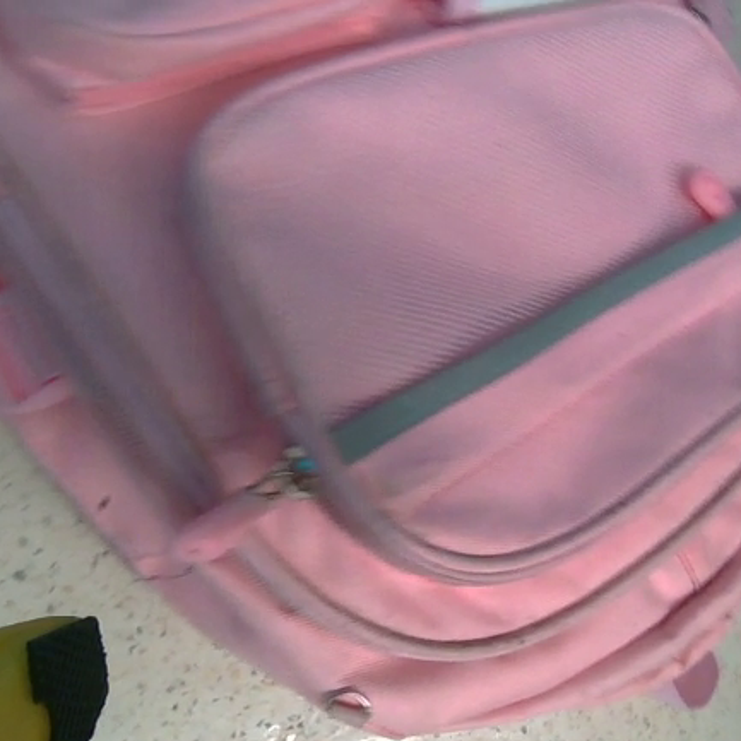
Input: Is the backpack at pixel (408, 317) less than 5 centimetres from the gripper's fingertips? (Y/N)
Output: N.
